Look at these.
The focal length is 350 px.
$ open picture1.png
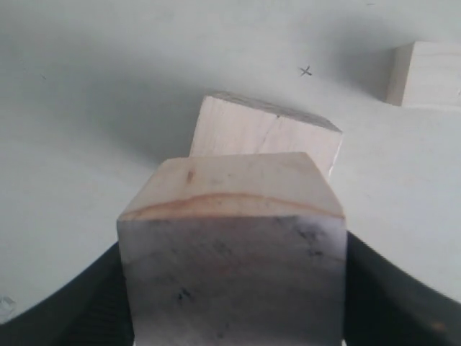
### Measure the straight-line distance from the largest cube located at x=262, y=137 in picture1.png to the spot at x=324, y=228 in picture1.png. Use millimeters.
114 mm

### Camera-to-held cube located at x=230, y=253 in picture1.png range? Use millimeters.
89 mm

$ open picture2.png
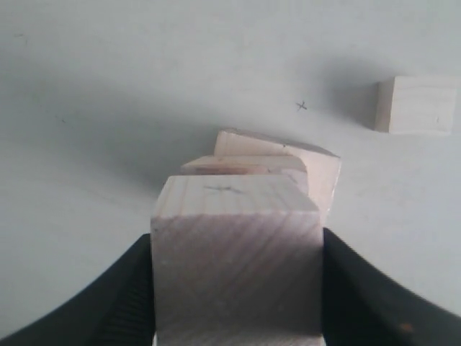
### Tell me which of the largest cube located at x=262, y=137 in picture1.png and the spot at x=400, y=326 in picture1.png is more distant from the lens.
The largest cube located at x=262, y=137 in picture1.png

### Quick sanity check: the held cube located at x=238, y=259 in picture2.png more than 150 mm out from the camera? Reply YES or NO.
NO

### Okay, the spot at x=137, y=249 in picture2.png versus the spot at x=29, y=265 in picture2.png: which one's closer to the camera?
The spot at x=137, y=249 in picture2.png

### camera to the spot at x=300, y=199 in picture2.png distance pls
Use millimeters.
110 mm

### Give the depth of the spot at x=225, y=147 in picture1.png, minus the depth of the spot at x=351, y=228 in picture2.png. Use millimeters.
-99 mm

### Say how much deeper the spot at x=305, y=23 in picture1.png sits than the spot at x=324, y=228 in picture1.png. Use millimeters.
169 mm

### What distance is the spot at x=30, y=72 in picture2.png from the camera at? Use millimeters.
323 mm

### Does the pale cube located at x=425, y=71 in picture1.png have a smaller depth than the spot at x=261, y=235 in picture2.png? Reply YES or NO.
NO

